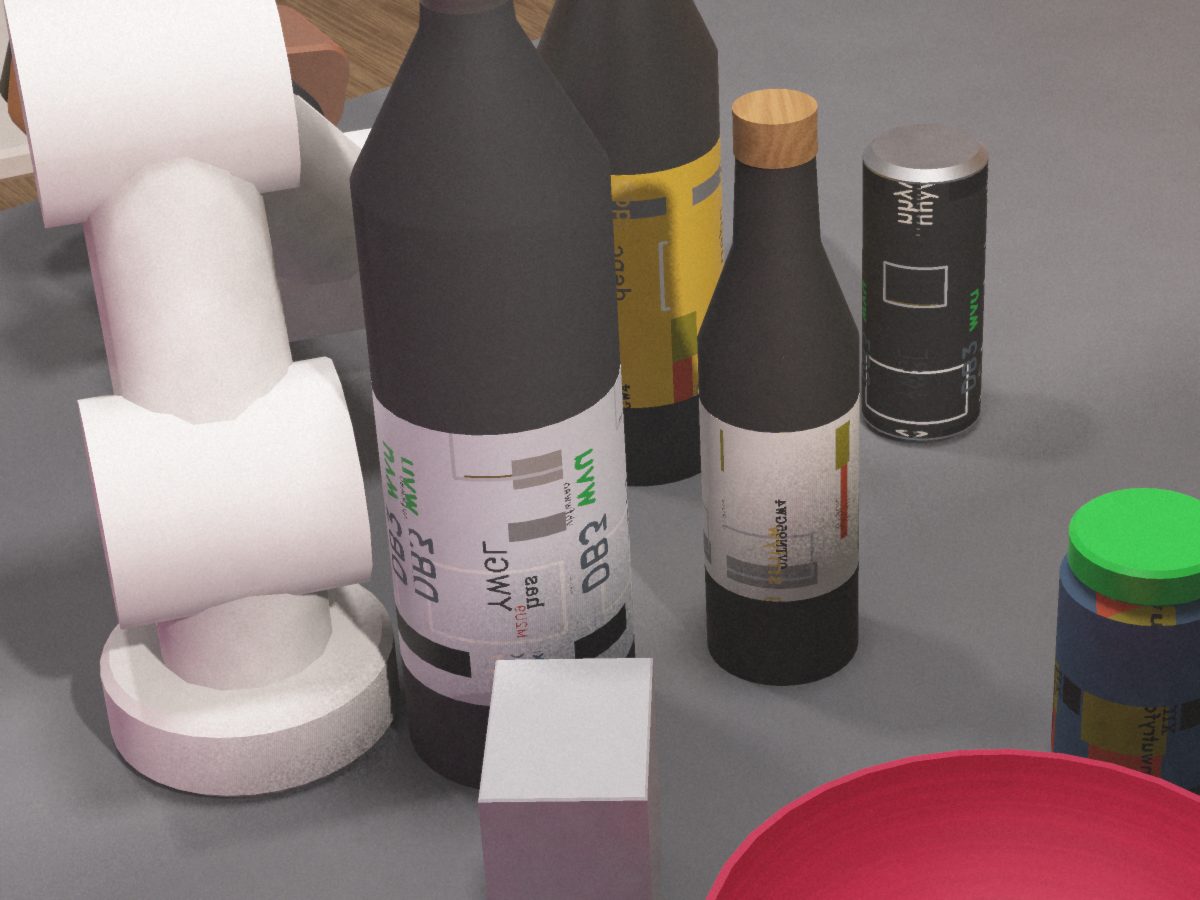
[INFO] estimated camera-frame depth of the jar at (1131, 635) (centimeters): 90.5
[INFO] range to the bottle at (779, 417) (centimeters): 95.4
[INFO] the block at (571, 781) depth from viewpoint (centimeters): 83.9
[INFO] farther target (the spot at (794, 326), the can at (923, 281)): can at (923, 281)
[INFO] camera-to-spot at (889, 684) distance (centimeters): 101.5
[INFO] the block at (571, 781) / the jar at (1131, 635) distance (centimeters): 20.8
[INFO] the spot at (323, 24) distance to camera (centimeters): 365.5
